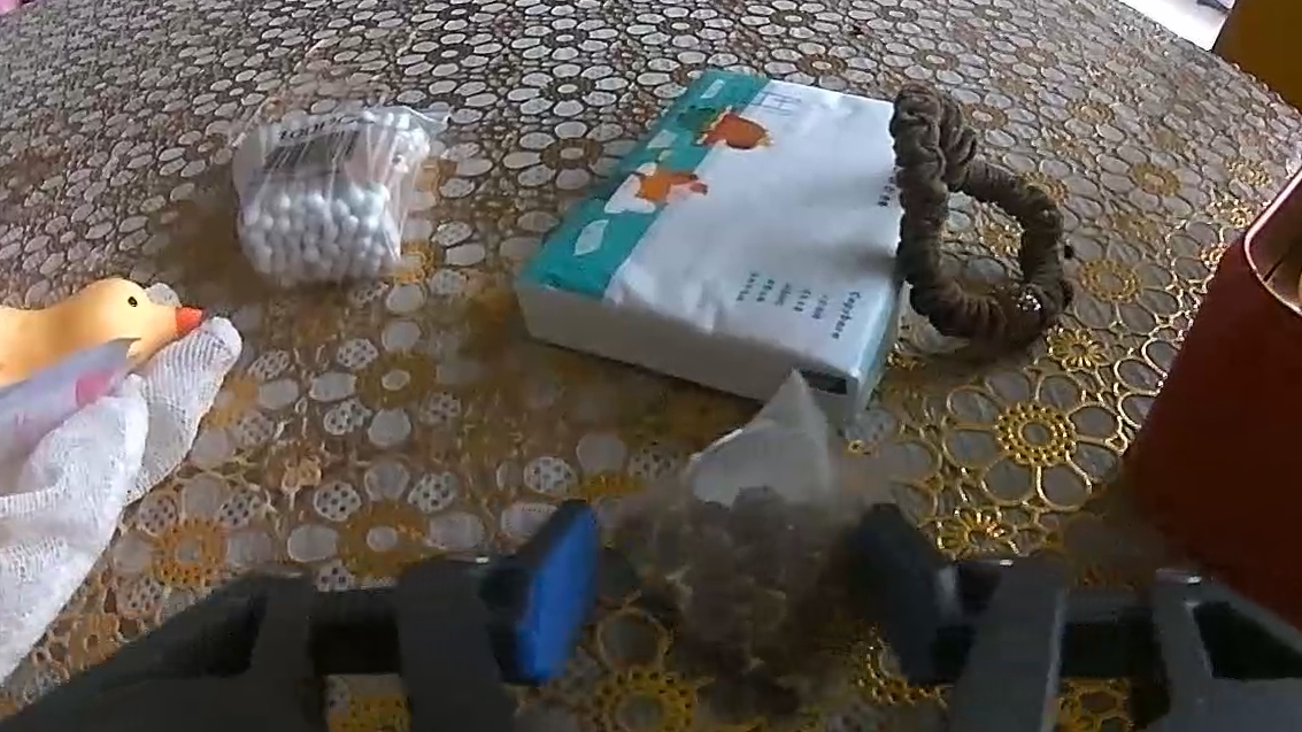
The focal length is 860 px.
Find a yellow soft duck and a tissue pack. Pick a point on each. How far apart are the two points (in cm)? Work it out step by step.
Yellow soft duck: pixel (1, 344), depth: about 16.2 cm
Tissue pack: pixel (736, 256), depth: about 19.9 cm
Offset across the image: about 19.3 cm
Depth offset = 19.9 - 16.2 = 3.7 cm
Total distance = sqrt(offset across the image^2 + depth offset^2) = sqrt(19.3^2 + 3.7^2) = 19.7 cm
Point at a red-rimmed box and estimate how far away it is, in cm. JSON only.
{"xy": [1284, 463], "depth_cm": 13.9}
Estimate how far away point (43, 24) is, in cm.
41.4
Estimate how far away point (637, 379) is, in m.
0.200
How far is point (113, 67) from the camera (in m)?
0.347
